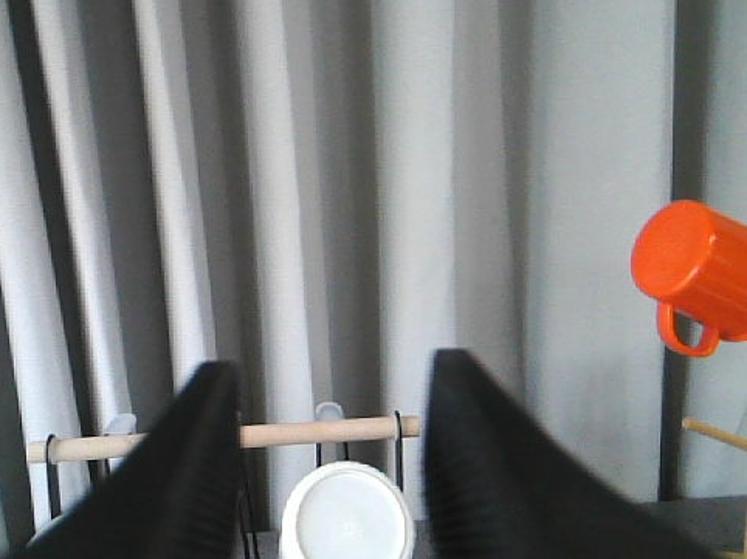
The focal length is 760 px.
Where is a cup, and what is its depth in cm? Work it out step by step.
Location: (347, 530)
Edges: (279, 538), (414, 538)
Apparent span = 414 - 279 = 135 px
True span ≈ 7.4 cm
Distance from the camera = focal length × true span / apparent span = 760 × 7.4 / 135 = 41.7 cm
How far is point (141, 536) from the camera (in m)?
0.067
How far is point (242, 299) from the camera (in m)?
0.625
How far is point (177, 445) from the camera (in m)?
0.085
